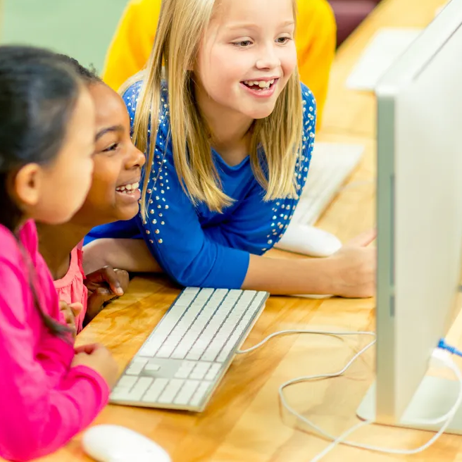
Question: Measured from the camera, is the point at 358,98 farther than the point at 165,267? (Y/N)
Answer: Y

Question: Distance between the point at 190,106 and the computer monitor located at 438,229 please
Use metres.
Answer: 0.50 m

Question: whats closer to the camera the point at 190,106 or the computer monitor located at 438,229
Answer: the computer monitor located at 438,229

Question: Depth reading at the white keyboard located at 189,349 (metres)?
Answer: 2.33 m

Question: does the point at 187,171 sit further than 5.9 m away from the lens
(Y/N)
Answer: N

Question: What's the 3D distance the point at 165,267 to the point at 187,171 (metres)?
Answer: 0.15 m

